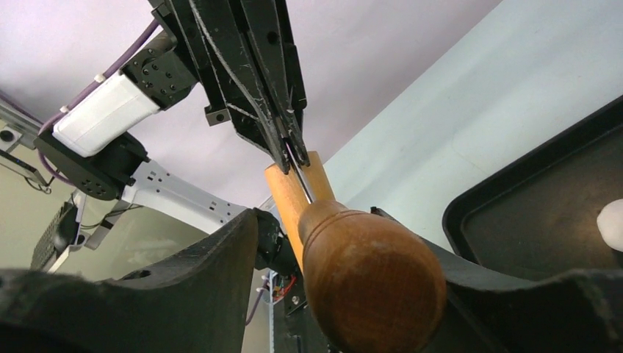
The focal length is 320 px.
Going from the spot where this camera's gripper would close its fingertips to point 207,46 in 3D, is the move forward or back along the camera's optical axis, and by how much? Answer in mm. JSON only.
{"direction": "forward", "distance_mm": 57}

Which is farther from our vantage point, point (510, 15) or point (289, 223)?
point (510, 15)

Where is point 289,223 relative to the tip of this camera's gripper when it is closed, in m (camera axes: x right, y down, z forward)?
(-0.016, 0.013, 0.061)

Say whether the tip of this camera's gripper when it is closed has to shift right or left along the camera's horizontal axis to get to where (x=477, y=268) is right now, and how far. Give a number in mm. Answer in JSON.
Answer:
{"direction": "right", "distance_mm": 42}

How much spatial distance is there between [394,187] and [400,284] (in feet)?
1.702

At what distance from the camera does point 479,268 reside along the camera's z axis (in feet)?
0.262

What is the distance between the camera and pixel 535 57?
49.5cm

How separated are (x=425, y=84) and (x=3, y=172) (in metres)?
1.133

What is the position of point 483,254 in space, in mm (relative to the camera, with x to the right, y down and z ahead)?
(204, 93, 379)

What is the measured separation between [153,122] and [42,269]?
39.2 centimetres

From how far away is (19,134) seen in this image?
2.159 feet

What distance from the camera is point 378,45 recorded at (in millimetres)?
728

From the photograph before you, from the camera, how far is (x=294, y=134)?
191 mm

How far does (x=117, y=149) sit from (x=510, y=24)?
0.713 m

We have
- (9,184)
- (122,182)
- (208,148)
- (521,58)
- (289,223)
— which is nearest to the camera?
(289,223)

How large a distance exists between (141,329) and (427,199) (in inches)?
19.02

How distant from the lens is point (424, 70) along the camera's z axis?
30.42 inches

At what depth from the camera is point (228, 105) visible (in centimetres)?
22.9

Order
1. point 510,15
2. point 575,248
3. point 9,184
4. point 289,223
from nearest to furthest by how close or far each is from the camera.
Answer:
point 289,223 → point 575,248 → point 510,15 → point 9,184

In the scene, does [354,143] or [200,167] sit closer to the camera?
[354,143]

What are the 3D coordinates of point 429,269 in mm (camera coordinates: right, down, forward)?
(23, 18, 62)

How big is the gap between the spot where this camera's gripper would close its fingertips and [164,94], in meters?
0.255

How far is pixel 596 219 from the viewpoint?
315mm

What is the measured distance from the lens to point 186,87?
31.4cm

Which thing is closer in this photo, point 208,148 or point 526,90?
point 526,90

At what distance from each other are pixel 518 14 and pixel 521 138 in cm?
31.3

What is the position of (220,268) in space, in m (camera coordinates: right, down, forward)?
(-0.027, 0.026, 0.090)
